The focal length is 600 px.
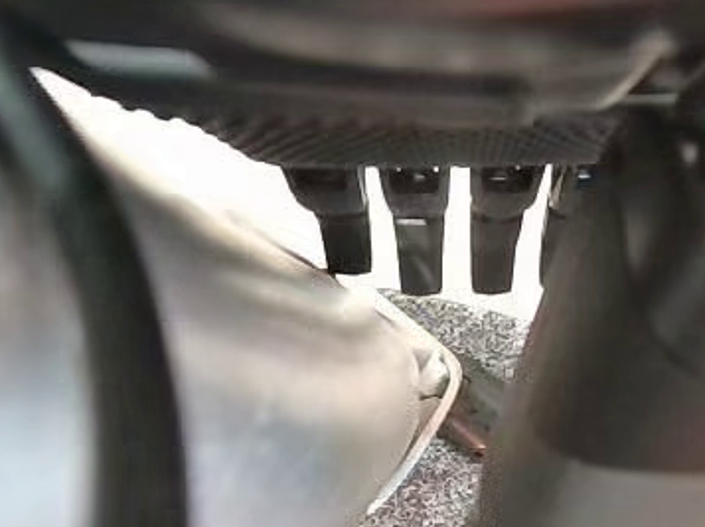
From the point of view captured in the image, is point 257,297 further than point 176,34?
Yes

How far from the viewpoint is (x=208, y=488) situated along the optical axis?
0.299 feet

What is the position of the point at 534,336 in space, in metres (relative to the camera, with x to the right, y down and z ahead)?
(0.025, 0.010, 0.081)

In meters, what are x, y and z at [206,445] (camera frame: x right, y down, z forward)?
(-0.021, 0.026, 0.091)

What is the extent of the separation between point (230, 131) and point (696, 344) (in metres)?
0.062

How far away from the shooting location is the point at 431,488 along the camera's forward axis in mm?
490

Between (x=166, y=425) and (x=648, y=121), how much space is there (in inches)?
2.62

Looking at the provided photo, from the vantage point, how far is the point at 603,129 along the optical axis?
0.074 meters

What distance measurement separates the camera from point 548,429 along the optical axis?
0.072m

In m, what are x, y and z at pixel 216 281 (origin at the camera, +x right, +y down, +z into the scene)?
(-0.019, 0.003, 0.093)

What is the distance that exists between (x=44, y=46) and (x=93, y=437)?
39 mm

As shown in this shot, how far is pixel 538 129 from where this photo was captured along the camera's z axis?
0.077 m

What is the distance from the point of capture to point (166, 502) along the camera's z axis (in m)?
0.080

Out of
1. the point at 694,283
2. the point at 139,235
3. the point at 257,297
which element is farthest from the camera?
the point at 257,297

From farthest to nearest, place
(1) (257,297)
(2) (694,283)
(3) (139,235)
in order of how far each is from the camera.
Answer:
1. (1) (257,297)
2. (3) (139,235)
3. (2) (694,283)

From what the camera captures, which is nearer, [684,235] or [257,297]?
[684,235]

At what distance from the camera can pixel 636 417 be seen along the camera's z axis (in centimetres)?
6.1

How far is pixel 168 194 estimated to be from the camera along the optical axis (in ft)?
0.299

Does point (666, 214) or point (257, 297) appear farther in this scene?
point (257, 297)

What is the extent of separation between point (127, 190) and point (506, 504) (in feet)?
0.217

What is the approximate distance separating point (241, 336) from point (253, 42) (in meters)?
0.048

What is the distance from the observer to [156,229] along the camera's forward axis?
0.084 meters
